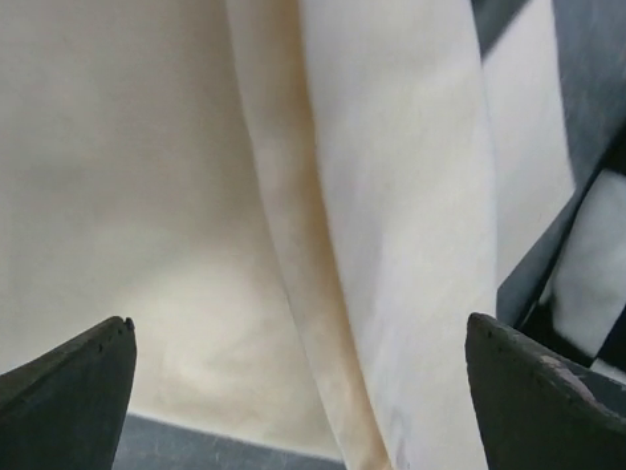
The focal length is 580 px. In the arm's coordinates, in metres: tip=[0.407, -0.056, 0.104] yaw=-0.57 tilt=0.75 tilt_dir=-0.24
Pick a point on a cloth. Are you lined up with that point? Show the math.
Cloth: at (173, 132)
Going straight down, the gripper lands at: (131, 193)
Error right in the picture ≈ 0.019 m
Error up in the picture ≈ 0.018 m
Picture right, in the arm's axes = (cos(yaw), sin(yaw)) = (cos(-0.57), sin(-0.57)) = (0.842, -0.540)
Picture up, in the arm's axes = (-sin(yaw), cos(yaw)) = (0.540, 0.842)
Move = error right × picture right + error up × picture up = 0.019 × (0.842, -0.540) + 0.018 × (0.540, 0.842) = (0.026, 0.005) m
Target = tip + move = (0.407, -0.056) + (0.026, 0.005) = (0.433, -0.051) m
Distance to move = √(0.026² + 0.005²) = 0.026 m
Lined up (within 0.02 m)? 0.026 ≥ 0.02, so no
